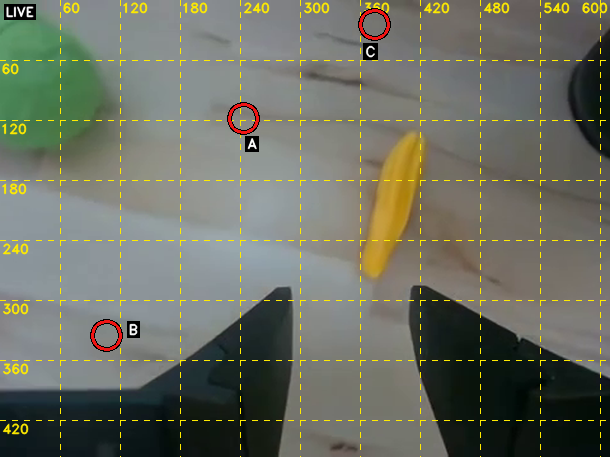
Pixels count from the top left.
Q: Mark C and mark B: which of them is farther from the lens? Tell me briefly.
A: The more distant is mark C.
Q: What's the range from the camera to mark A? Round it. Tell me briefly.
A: 19 centimeters, roughly.
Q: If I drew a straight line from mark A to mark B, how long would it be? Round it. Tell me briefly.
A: About 11 centimeters, straight-line.
